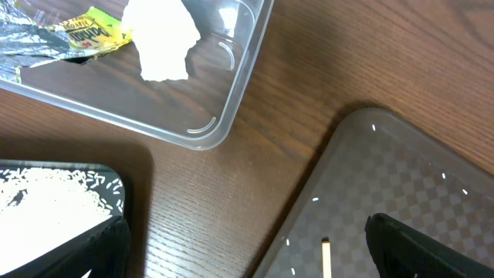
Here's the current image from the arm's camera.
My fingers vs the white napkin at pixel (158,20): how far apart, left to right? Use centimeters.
Something like 8.0 cm left.
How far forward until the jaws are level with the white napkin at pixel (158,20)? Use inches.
Something like 6.8 in.
